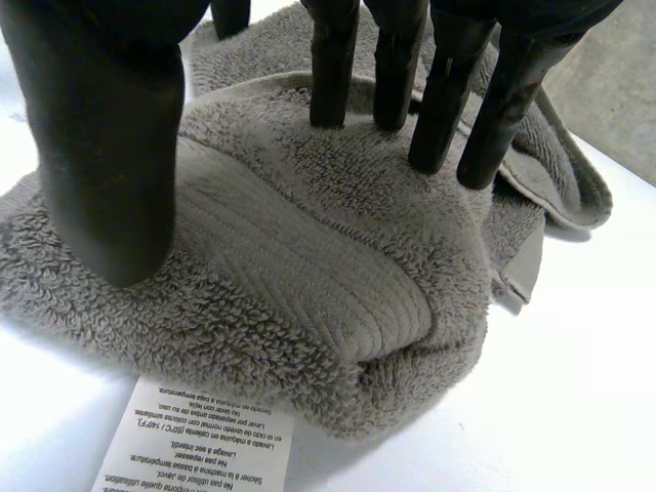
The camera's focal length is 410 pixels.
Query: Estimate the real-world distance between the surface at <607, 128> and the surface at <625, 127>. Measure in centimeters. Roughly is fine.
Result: 2 cm
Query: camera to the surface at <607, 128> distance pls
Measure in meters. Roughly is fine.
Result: 0.62 m
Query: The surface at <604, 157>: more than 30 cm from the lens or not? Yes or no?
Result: Yes
